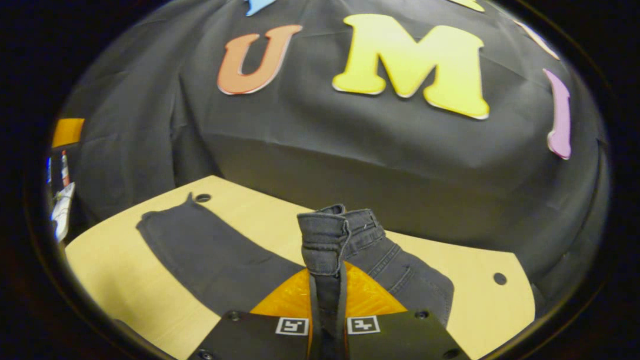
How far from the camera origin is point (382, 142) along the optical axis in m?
0.42

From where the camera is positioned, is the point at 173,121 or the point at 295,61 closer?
the point at 295,61

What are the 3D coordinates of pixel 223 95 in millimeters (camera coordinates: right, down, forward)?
(-347, -347, 549)

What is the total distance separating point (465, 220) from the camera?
392 mm

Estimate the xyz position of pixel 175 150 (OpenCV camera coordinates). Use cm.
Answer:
(-60.6, -14.7, 61.5)

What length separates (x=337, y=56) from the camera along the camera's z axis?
0.40 metres

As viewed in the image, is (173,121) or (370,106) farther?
(173,121)

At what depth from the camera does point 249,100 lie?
0.54 meters

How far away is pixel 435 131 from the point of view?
357 mm

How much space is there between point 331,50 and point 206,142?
57.1 cm

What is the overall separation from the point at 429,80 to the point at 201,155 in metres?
0.82

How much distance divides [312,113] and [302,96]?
0.223 feet

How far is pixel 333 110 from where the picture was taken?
452 mm

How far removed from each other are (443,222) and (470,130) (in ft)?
0.91

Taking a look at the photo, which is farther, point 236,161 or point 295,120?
point 236,161

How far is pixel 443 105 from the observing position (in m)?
0.33

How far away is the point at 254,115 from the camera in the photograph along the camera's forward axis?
546mm
